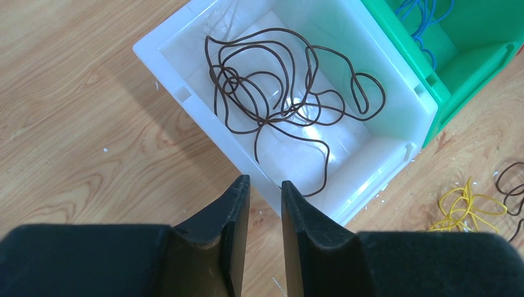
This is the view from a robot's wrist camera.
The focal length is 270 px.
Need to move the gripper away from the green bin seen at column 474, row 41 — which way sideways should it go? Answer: left
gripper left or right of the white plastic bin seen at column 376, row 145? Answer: left
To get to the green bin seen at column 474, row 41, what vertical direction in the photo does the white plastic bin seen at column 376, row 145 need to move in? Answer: up
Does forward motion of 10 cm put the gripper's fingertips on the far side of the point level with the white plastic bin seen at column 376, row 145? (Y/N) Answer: Y
